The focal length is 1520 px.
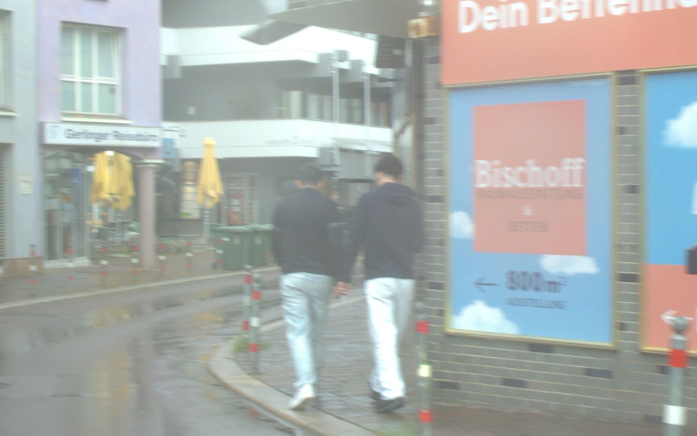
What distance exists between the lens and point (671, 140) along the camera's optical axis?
9.81 m

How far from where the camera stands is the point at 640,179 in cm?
1000

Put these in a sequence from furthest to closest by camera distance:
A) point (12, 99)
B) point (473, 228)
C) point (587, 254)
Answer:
point (12, 99) → point (473, 228) → point (587, 254)

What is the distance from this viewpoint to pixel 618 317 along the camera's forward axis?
10.2 m

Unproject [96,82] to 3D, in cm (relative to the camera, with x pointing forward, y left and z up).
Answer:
(3536, 588, 314)

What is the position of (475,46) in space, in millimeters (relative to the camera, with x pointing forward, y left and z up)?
(11126, -932, 1248)

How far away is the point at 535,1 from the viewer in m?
10.6

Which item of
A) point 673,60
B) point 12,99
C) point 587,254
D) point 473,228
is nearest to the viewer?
point 673,60

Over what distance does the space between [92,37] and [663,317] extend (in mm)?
27089

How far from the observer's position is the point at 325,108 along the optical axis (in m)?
61.6

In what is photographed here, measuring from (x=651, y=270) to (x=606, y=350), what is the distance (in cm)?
70

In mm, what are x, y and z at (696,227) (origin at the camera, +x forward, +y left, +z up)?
(9734, -2228, -58)

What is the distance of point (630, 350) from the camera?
10.1 m

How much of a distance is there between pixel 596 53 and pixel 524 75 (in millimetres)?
688

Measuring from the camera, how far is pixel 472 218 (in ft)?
36.7

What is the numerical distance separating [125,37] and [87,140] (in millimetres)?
2946

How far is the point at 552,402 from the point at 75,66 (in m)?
25.5

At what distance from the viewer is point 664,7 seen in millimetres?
9830

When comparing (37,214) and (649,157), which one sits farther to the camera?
(37,214)

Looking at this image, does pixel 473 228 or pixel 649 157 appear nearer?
pixel 649 157

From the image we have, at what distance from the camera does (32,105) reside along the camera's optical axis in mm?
32888

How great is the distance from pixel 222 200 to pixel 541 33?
38.4 meters

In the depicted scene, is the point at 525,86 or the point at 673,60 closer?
the point at 673,60
